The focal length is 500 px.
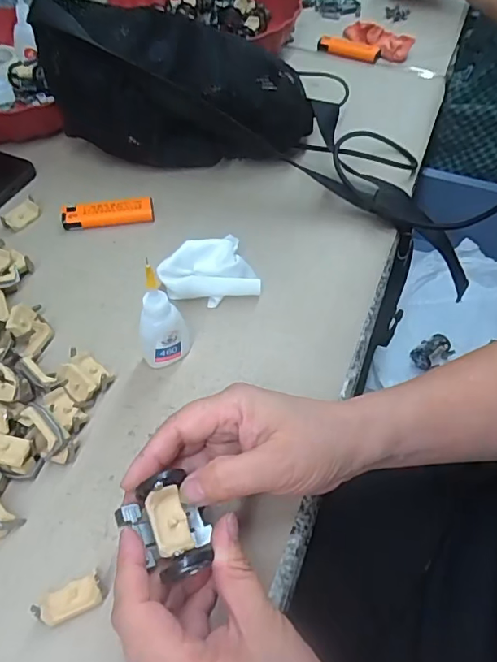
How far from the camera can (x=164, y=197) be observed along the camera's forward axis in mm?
469

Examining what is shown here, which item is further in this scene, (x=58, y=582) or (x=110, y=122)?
(x=110, y=122)

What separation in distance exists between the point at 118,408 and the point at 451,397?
216mm

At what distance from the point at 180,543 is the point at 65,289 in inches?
9.69

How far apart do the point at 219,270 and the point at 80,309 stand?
114 mm

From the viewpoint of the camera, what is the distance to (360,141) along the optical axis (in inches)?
19.41

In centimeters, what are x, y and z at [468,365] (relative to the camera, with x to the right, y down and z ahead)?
(14.3, 2.2, 32.4)

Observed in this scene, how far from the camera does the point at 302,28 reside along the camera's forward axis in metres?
0.721

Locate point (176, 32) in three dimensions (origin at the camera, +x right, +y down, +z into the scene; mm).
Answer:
(-68, -280, 467)

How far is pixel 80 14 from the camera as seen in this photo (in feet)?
1.519

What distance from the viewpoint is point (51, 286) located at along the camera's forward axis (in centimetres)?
40.7

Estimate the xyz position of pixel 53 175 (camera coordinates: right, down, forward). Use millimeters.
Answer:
(-192, -153, 489)

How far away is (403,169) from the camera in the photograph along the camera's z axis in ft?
1.593

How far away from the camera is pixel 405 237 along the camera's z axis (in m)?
0.450

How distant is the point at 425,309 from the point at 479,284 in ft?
0.358

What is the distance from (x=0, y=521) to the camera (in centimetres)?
28.3

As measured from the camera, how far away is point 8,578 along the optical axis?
275 mm

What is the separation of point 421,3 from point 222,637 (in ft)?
2.851

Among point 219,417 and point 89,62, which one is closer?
point 219,417

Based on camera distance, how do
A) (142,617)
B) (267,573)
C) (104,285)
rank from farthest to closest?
(104,285), (267,573), (142,617)

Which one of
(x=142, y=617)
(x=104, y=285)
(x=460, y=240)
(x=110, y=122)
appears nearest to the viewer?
(x=142, y=617)

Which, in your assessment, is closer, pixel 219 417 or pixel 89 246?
pixel 219 417

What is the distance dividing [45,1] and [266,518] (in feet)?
1.526
